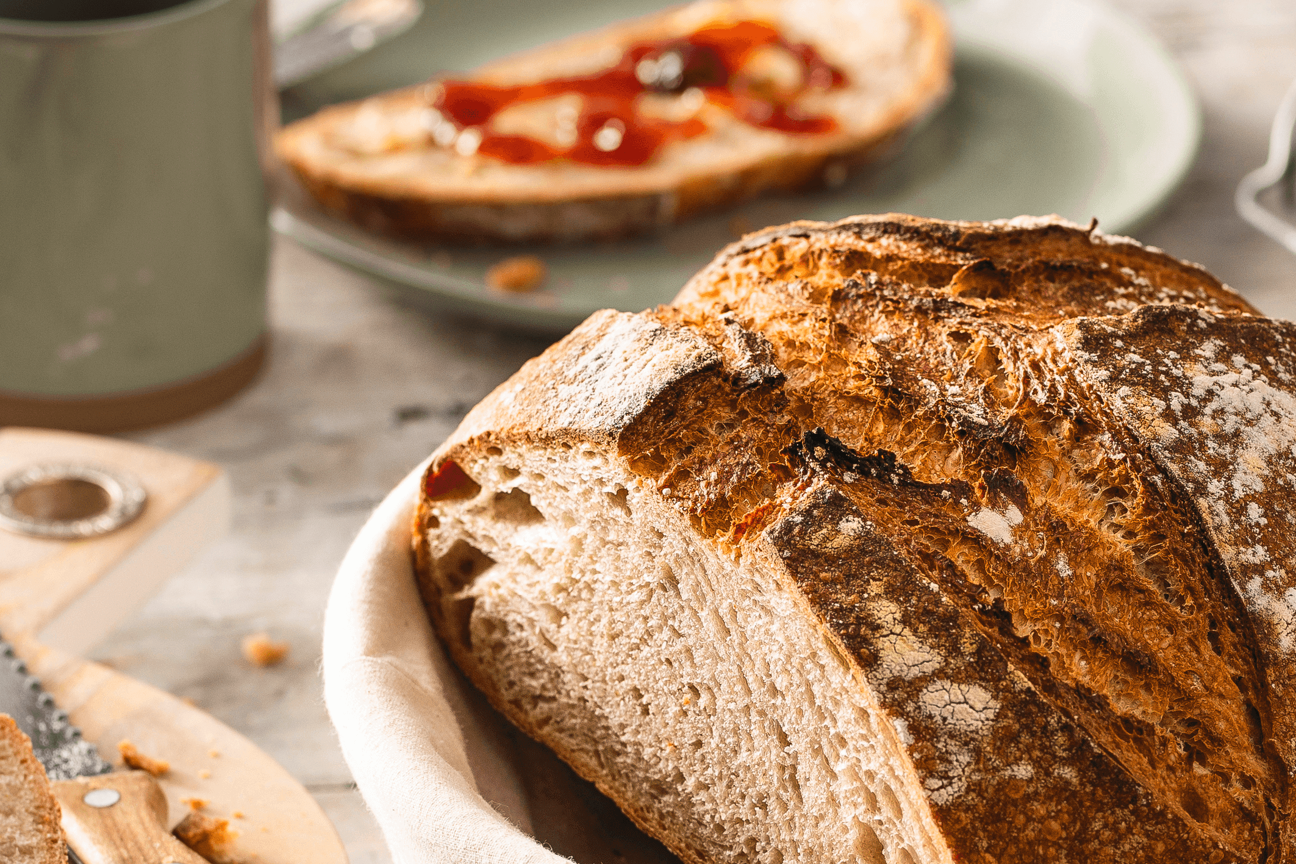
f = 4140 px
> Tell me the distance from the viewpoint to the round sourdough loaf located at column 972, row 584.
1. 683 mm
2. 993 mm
1.
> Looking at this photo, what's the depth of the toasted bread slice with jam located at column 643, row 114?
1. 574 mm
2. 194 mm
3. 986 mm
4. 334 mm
3.
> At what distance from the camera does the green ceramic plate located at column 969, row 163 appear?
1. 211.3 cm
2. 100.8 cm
2.
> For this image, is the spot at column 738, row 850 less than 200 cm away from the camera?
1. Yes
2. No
1.
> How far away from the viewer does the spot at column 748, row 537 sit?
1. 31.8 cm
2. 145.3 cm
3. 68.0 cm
3.
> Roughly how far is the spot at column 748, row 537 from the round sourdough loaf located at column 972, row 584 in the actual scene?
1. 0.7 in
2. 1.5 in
2.
